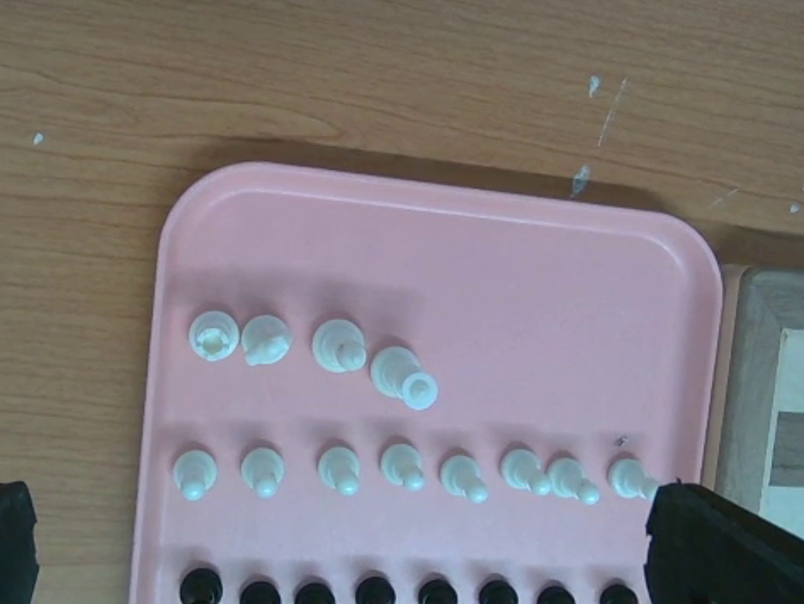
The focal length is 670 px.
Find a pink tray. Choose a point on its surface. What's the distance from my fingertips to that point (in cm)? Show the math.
Where the fingertips would meet: pixel (342, 525), depth ~ 9.5 cm
Pink tray: pixel (560, 320), depth ~ 26.6 cm
Ahead = object depth - fingertip depth = 26.6 - 9.5 = 17.1 cm
Right of the fingertips ~ 8.9 cm
Down from the fingertips ~ -2.0 cm
Straight-line distance = sqrt(ahead**2 + right**2 + down**2) = sqrt(17.1**2 + 8.9**2 + (-2.0)**2) = 19.4 cm
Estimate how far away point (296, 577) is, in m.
0.254
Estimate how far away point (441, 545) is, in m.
0.264
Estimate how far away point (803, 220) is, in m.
0.285
